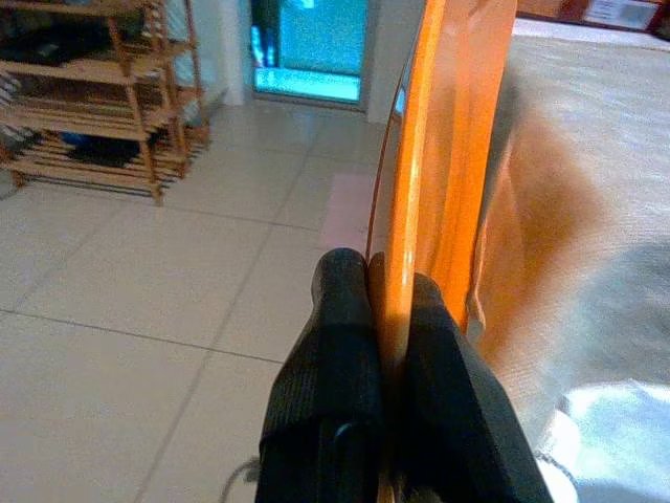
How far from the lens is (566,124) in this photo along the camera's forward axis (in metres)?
0.24

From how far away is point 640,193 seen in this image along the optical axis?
18.3 cm

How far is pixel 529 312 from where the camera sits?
18.4 centimetres

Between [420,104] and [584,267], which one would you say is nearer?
[420,104]

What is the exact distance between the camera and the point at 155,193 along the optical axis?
1.39 m

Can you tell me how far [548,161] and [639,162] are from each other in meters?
0.04

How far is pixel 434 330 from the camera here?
6.5cm

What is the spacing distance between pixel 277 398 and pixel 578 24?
0.58 metres

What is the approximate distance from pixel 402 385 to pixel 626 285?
143 millimetres

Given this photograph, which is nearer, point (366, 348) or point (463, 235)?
point (366, 348)

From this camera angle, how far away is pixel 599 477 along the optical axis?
204 millimetres

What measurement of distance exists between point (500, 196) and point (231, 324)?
91.0 cm

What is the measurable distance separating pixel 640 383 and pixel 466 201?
0.11 metres

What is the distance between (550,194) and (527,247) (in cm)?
2.8

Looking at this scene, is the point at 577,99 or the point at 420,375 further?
the point at 577,99

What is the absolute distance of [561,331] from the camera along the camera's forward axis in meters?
0.17

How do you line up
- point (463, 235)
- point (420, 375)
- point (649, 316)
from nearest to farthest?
1. point (420, 375)
2. point (649, 316)
3. point (463, 235)

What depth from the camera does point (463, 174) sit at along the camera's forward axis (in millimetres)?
214

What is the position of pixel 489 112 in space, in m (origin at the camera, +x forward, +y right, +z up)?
(0.215, 0.076, 0.070)

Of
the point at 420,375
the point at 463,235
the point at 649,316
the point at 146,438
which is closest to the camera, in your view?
the point at 420,375

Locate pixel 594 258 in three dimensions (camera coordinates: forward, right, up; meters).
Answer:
(0.166, 0.100, -0.003)

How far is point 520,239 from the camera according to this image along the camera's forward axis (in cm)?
21.2

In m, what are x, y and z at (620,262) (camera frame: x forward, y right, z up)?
(0.161, 0.107, -0.005)
